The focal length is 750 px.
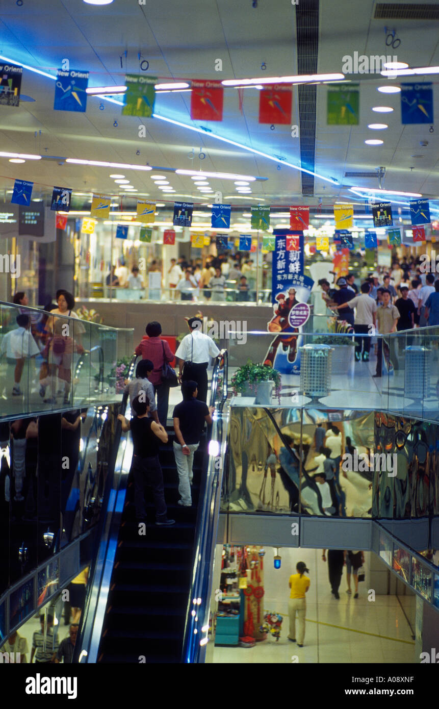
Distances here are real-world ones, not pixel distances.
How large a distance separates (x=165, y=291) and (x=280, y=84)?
10.8 meters

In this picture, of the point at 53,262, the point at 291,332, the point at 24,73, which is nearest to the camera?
the point at 24,73

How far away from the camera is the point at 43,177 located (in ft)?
53.0

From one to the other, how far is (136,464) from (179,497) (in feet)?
3.91

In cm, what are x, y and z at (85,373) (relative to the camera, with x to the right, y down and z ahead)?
(-173, 25, 964)

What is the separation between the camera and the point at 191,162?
14406 mm

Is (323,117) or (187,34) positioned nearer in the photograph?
(187,34)

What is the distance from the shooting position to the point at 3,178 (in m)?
16.5

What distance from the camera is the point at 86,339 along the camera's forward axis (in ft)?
31.7

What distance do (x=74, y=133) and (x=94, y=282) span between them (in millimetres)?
8745

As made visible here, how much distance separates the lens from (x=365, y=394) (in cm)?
1220

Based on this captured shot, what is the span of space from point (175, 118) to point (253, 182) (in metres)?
5.36

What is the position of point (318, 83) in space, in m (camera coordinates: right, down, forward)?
(1.22, -3.33, 9.19)

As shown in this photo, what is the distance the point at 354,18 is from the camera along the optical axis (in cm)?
729

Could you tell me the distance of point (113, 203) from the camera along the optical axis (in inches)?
768

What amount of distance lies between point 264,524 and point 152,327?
174 inches

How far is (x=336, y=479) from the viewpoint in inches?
481

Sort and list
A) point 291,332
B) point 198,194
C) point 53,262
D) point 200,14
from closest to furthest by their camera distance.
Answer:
point 200,14, point 291,332, point 198,194, point 53,262

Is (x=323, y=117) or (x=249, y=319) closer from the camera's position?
(x=323, y=117)

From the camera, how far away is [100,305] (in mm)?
19453

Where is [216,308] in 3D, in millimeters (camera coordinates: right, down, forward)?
(-66, -1188, 19234)

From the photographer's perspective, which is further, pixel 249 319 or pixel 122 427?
pixel 249 319
